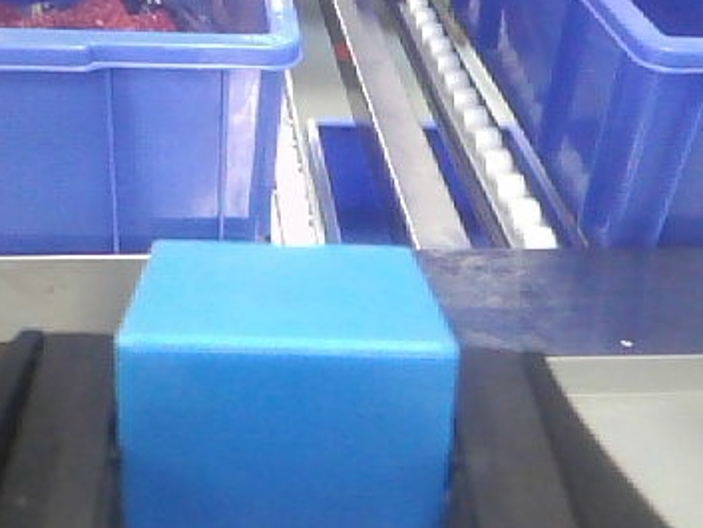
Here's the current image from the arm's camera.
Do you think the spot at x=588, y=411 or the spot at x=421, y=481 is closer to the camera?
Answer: spot at x=421, y=481
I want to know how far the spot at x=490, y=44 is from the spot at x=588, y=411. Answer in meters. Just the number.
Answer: 0.473
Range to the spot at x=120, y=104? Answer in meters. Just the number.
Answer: 0.528
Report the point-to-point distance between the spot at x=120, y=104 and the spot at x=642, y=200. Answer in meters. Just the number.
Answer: 0.325
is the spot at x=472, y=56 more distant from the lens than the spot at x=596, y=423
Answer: yes
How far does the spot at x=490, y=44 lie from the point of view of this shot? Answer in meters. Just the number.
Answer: 0.870
